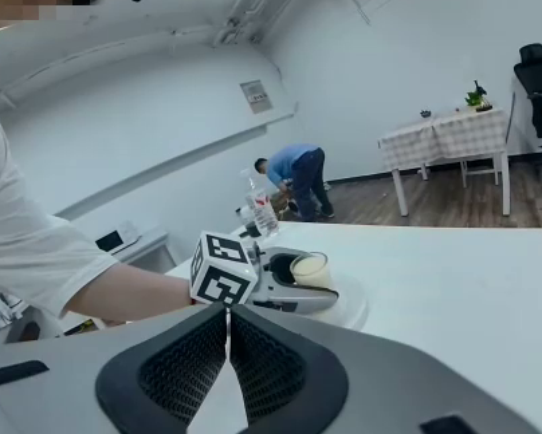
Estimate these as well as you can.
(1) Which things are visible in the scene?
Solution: A gripper, a cube with black-and-white markers, a cup, a bottle, a white table, a table with a checked cloth, a plant, a black chair and people are visible.
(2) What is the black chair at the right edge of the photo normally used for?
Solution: It is normally used for sitting on.
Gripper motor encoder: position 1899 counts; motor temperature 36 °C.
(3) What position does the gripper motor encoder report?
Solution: 1899 counts.
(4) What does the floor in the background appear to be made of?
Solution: It appears to be made of wood or a wood-like material.
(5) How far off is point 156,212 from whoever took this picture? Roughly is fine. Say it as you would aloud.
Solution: two hundred twenty-seven centimetres
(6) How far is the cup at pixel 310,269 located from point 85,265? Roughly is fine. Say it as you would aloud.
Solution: thirty-one centimetres
